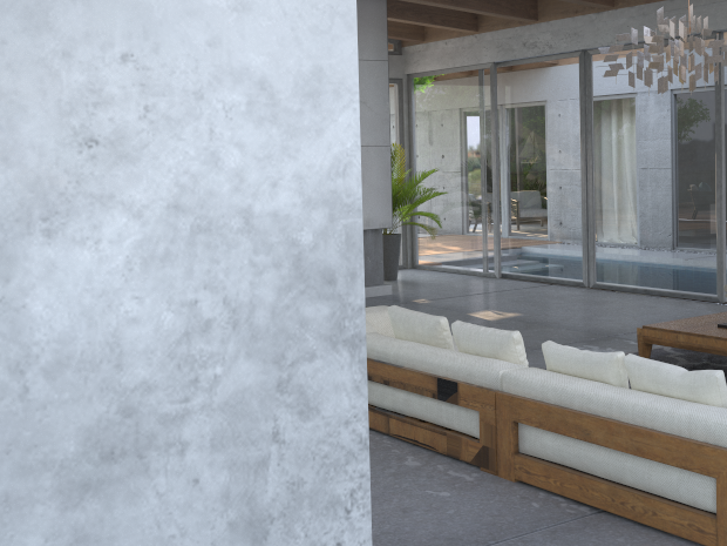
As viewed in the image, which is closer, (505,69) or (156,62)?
(156,62)

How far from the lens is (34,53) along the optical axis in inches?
59.4

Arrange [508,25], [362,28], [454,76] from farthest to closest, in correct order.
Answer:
[454,76] → [508,25] → [362,28]

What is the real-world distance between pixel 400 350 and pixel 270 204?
414cm

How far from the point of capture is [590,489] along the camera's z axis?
4664 mm

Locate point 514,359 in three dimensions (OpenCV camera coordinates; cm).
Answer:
(77, 44, 537)

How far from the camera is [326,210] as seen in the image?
182 cm

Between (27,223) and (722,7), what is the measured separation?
9.85 metres

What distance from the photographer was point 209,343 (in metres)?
1.71

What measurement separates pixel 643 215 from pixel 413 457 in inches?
263

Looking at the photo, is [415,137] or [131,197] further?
[415,137]

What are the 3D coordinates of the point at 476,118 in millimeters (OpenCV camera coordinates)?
(1463, -2004, 13389)

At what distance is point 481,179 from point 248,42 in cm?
1187

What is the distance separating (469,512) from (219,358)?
3.17 metres

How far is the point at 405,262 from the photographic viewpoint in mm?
14754

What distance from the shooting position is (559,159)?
12.4m

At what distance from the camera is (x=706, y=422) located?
4.15m

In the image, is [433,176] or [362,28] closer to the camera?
[362,28]

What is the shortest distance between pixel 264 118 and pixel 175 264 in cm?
29

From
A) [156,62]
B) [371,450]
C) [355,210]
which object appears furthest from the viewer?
[371,450]

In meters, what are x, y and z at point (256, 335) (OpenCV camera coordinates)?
(-0.18, 0.10, 1.76)

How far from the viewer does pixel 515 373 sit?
5.07 m

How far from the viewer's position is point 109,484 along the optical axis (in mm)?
1629
